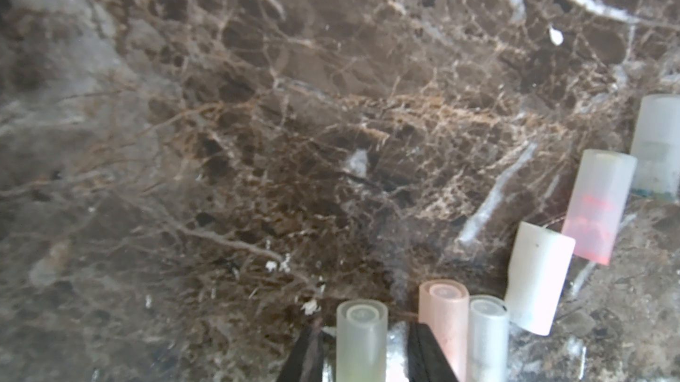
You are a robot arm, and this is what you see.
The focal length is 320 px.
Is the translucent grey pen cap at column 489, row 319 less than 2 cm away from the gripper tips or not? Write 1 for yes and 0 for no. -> 0
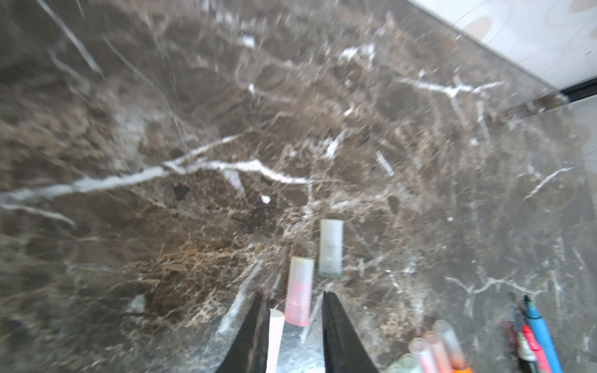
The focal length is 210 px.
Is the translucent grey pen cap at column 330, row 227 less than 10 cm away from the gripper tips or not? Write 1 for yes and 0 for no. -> 1
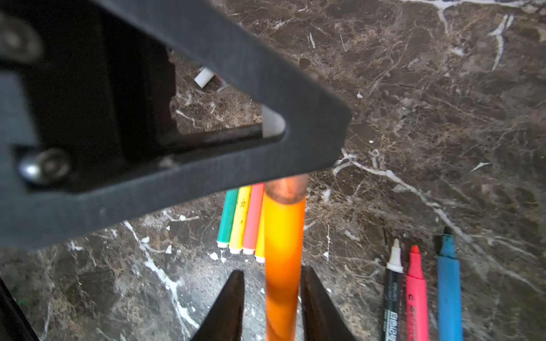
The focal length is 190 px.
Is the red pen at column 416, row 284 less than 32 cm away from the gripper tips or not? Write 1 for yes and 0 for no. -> 1
